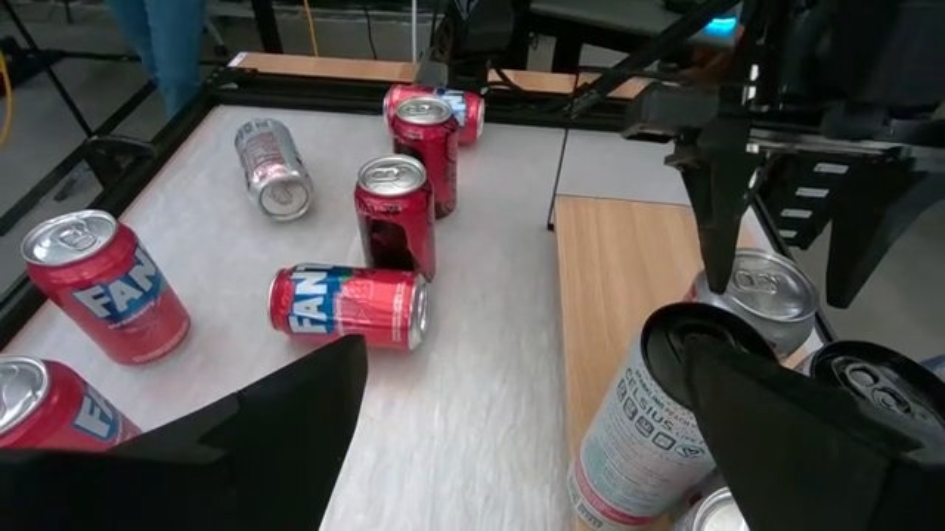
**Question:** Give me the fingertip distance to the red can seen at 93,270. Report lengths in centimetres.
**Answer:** 33

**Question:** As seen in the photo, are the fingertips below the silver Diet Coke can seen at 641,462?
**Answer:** no

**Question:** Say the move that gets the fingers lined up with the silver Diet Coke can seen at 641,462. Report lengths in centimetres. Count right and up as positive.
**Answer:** +6, -10

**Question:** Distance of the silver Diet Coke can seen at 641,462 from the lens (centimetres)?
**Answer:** 21

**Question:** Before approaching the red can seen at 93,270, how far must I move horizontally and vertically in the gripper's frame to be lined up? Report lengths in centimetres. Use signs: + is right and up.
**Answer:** -27, -5

